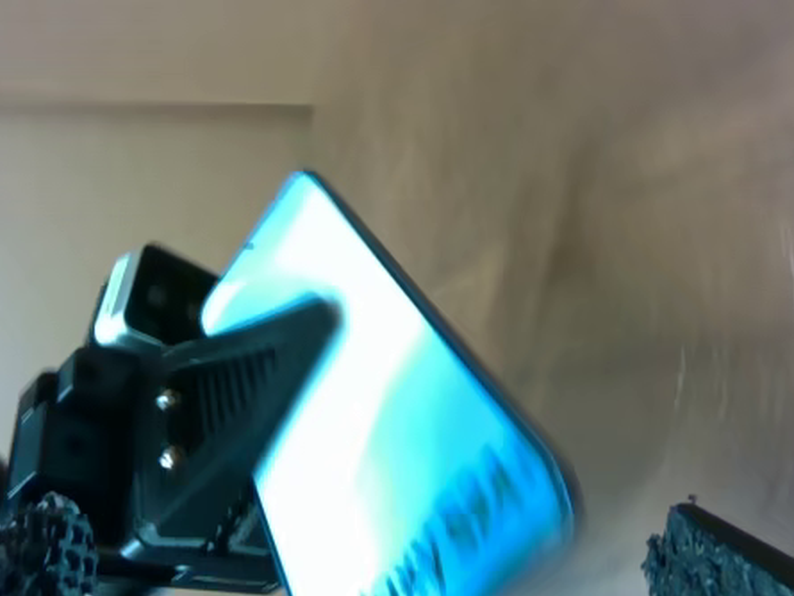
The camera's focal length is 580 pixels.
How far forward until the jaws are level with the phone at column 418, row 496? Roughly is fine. 2 cm
